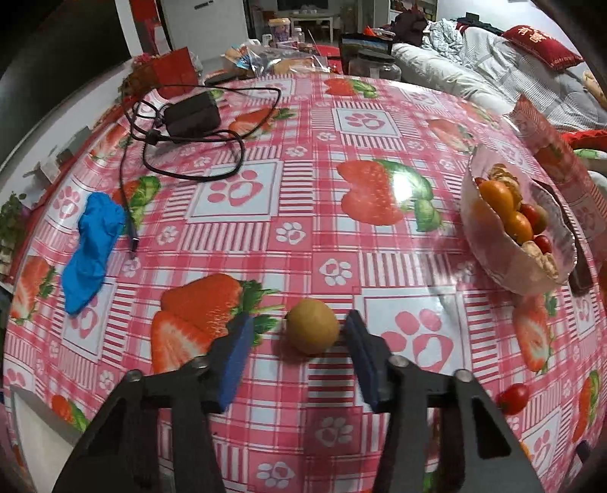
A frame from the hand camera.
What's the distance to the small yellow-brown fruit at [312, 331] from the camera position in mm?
103 millimeters
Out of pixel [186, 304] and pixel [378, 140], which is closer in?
pixel [186, 304]
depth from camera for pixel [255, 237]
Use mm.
154 millimeters
